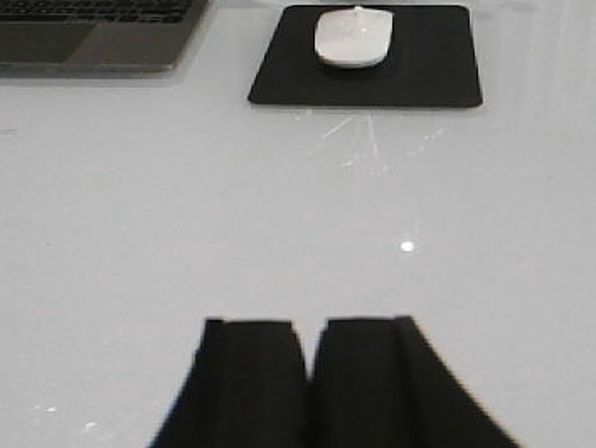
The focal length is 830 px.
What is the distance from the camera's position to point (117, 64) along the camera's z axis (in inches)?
24.60

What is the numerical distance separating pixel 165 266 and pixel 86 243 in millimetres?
51

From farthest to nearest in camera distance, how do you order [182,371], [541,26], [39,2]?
[39,2], [541,26], [182,371]

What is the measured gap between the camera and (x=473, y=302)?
39.2cm

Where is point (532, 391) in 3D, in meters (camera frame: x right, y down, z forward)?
(0.095, 0.068, 0.346)

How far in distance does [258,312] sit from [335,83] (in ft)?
0.837

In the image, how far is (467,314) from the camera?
385mm

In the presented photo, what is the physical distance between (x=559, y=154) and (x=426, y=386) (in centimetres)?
43.6

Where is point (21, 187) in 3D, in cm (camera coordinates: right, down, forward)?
(-16.5, -2.2, 49.4)

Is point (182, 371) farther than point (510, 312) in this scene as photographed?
No

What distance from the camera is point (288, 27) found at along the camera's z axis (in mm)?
698

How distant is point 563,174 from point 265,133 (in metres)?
0.187

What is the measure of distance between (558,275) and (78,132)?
0.321 meters

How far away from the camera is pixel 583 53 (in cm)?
63.5

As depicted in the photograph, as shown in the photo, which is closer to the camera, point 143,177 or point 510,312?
point 510,312

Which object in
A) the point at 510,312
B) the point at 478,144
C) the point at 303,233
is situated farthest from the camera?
the point at 478,144

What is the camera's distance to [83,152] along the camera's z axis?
1.729 ft

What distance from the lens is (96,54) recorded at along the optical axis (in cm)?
64.2

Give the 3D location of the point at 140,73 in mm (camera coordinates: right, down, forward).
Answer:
(-121, -115, 627)

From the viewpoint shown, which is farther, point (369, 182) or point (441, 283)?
point (369, 182)

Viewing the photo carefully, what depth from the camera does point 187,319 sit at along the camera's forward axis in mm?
390

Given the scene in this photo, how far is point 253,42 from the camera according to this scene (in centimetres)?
67.5

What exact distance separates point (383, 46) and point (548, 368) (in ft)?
1.042
